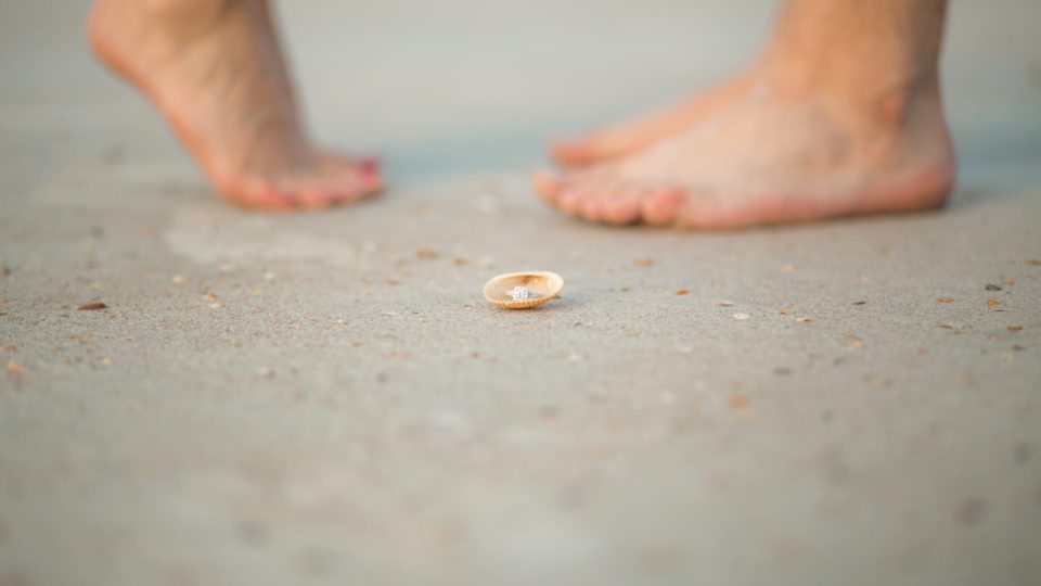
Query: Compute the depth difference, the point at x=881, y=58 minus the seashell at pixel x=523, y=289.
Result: It's 19.0cm deeper.
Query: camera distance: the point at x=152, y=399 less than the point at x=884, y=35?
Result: Yes.
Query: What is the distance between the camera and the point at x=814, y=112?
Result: The camera is 95.5cm from the point at x=814, y=112.
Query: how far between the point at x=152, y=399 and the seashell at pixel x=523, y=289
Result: That's roughly 20.1cm.
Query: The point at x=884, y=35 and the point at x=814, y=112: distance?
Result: Close to 6.5cm.
